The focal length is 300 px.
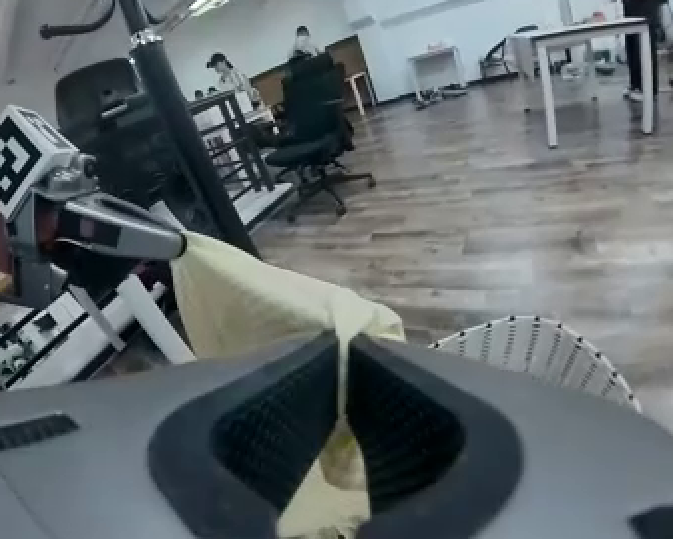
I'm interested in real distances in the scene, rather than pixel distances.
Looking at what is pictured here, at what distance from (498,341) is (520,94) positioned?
12.330 ft

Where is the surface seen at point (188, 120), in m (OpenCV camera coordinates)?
(-0.227, -0.213, 0.386)

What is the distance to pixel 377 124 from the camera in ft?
12.323

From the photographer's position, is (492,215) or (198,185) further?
(492,215)

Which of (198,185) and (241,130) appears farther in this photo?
(241,130)

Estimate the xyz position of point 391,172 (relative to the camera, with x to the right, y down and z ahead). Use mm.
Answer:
(425, -740, 2200)

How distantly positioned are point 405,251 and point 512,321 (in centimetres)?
94.2

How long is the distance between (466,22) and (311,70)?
11.408 feet

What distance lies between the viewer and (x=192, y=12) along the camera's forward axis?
3674mm

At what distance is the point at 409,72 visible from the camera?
14.104 feet

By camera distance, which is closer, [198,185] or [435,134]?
[198,185]

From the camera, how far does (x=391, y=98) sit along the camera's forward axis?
4729 mm

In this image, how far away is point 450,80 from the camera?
4046 mm

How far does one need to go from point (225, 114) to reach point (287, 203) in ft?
2.933

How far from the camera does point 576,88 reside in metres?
2.378

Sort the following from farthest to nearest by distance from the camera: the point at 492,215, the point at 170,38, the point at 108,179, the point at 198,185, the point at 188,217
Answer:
the point at 170,38 → the point at 492,215 → the point at 188,217 → the point at 108,179 → the point at 198,185

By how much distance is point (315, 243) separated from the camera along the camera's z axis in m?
1.715

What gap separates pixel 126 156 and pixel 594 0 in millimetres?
5722

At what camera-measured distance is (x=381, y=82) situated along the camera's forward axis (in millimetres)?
4596

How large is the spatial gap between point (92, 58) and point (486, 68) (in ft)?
24.366

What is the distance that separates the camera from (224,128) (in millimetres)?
2162

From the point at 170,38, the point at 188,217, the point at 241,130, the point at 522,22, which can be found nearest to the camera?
the point at 188,217

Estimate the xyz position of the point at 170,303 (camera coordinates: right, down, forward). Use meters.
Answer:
(-0.791, 0.188, 1.377)
